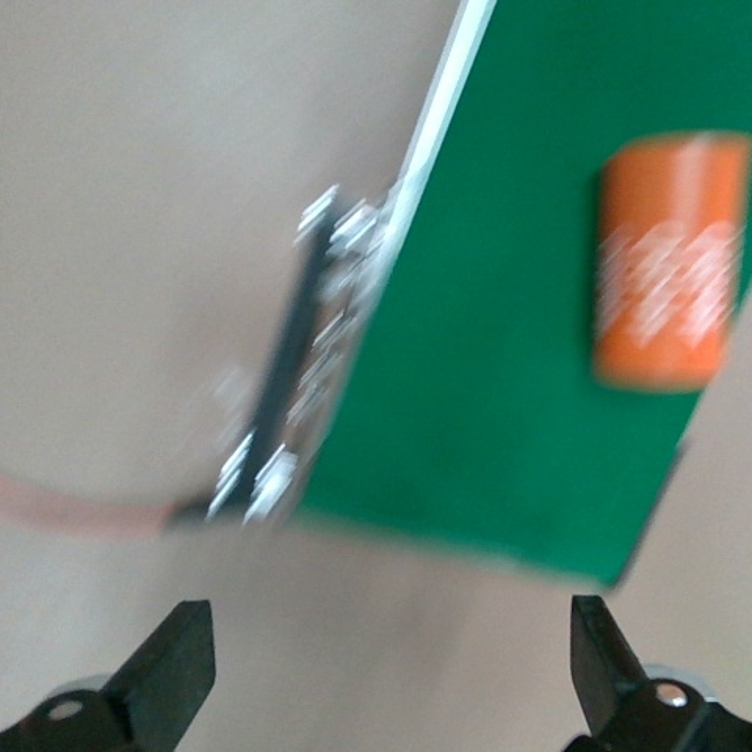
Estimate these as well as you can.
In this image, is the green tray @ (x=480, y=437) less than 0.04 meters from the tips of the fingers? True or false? false
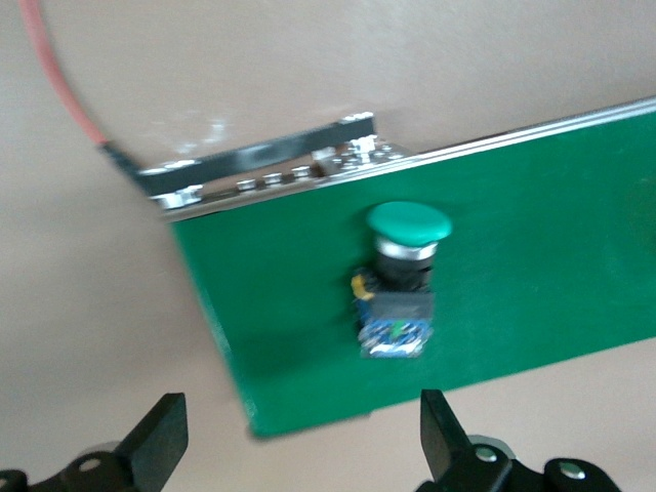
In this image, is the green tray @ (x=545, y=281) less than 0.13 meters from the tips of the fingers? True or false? false
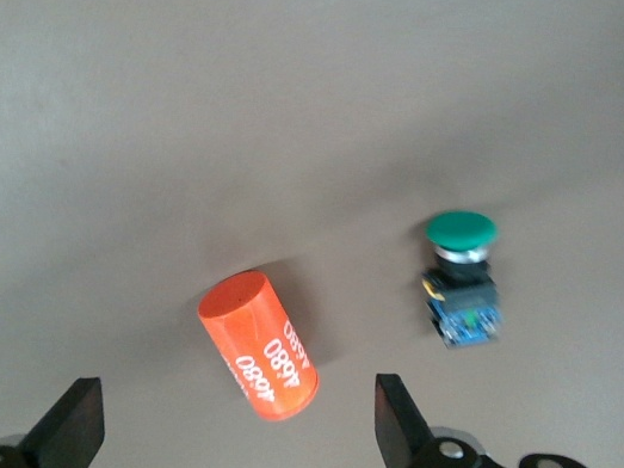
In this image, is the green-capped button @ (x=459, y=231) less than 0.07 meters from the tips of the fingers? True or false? false
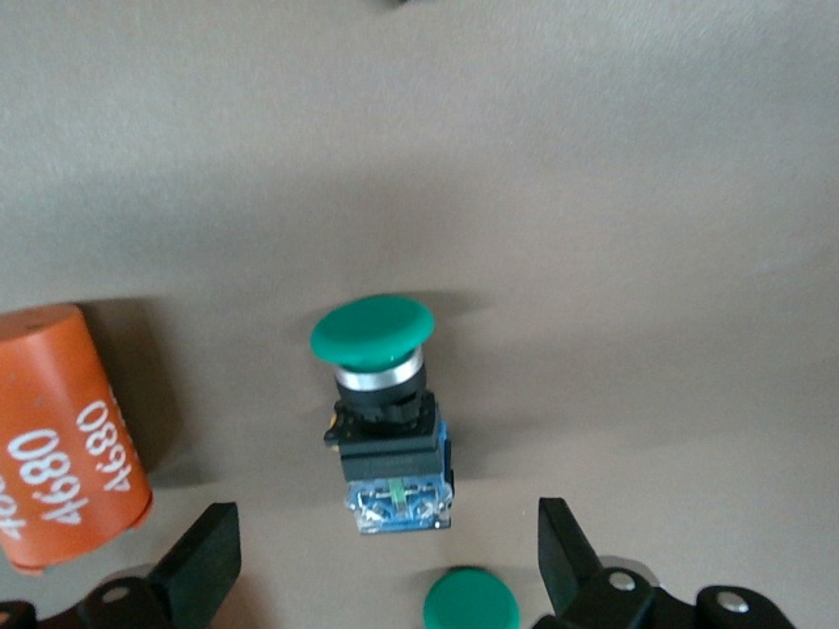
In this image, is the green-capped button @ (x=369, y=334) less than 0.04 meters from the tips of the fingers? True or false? false
